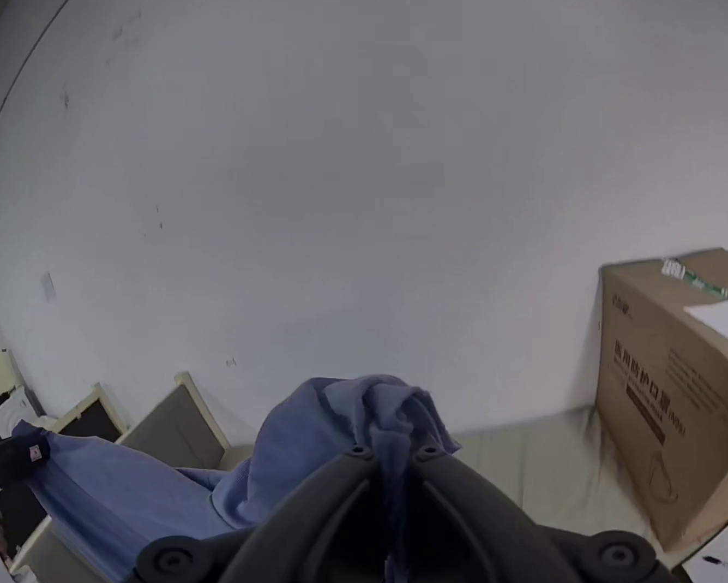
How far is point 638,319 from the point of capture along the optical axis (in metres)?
0.536

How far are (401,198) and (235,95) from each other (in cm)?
57.9

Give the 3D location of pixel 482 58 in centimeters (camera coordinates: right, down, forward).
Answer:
(27.9, -58.5, 59.4)

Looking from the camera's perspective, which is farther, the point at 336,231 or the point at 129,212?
the point at 129,212

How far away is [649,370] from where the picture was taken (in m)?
0.492

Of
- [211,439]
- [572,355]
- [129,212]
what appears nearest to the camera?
[572,355]

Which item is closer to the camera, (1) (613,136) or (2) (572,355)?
(1) (613,136)

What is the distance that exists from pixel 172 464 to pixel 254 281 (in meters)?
0.760

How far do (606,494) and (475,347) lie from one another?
575mm

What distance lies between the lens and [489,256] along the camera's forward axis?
762mm

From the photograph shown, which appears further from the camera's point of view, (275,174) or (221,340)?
(221,340)

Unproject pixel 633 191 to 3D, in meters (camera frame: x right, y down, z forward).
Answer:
(0.725, -0.285, 0.603)

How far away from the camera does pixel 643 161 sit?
56.4cm

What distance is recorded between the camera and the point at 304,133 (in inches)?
29.67

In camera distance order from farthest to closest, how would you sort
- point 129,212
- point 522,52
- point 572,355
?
point 129,212, point 572,355, point 522,52

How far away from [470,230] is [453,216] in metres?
0.055

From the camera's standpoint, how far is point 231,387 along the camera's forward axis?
1.091 m

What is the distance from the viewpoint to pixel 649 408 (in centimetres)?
48.3

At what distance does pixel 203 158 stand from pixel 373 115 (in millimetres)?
529

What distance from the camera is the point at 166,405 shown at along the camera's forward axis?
975mm

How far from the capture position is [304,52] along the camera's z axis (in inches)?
26.59

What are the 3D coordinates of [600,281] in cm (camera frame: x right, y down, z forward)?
(66.8, -3.4, 70.9)

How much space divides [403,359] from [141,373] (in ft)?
4.004
